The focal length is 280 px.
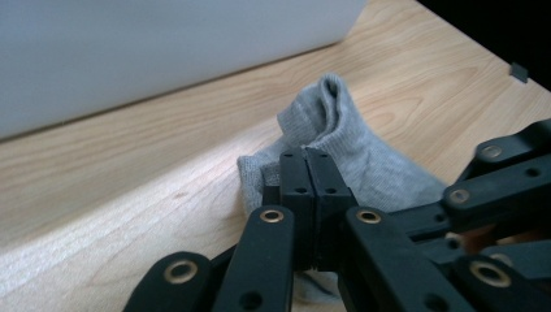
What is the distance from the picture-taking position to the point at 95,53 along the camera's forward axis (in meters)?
0.11

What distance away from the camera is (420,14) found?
0.37 meters

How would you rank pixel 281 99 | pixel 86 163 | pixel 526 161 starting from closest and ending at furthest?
pixel 526 161
pixel 86 163
pixel 281 99

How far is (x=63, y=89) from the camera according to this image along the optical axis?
0.356ft

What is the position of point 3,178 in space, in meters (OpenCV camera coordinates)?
(-0.100, 0.008, 0.103)

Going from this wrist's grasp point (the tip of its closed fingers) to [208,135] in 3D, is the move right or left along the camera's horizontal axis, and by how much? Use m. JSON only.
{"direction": "left", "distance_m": 0.044}

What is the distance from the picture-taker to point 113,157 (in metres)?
0.12

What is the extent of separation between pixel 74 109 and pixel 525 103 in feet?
1.30

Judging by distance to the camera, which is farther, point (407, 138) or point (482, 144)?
point (407, 138)

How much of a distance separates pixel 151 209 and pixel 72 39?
67 mm

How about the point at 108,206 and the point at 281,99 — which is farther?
the point at 281,99

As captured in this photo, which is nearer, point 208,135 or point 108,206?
point 108,206

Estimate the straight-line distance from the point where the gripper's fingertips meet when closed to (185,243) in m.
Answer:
0.05

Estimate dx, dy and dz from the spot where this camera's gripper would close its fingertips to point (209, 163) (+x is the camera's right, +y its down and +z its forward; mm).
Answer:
(-41, -4, 21)

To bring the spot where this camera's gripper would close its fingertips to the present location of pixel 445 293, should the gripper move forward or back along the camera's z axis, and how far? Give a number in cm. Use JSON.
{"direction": "back", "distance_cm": 7.3}

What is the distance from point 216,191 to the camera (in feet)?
0.41

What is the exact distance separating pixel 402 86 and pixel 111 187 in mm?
225

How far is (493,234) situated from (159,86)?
15.4 centimetres

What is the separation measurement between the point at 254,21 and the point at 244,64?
29 mm

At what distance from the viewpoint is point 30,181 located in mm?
105

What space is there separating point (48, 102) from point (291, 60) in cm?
15.1

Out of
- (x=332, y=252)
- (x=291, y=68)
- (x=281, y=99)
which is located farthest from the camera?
(x=291, y=68)

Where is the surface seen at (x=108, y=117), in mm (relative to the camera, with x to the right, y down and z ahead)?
(-79, -18, 132)

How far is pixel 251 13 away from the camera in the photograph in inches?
5.71

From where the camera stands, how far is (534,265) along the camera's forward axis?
7.0 centimetres

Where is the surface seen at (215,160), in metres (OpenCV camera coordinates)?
(-0.029, 0.002, 0.136)

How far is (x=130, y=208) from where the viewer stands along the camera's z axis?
0.11 meters
